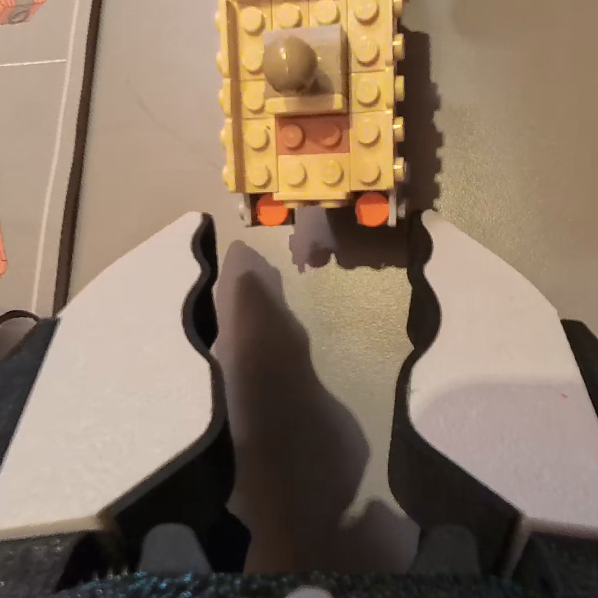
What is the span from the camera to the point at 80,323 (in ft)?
0.299

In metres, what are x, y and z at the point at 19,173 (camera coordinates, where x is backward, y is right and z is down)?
(-0.176, -0.093, -0.043)

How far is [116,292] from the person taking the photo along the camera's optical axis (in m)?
0.098

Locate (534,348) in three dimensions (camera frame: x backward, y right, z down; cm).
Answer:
(-8.5, 3.8, 0.8)

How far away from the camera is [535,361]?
82 mm

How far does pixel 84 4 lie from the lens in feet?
0.575

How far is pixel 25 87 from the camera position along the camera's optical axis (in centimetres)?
17.9

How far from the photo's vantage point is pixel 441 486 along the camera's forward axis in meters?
0.069

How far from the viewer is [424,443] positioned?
2.79 inches

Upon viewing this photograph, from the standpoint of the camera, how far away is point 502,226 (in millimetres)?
138

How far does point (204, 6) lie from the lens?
167 mm

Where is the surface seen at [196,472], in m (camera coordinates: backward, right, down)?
(-0.071, -0.013, 0.022)
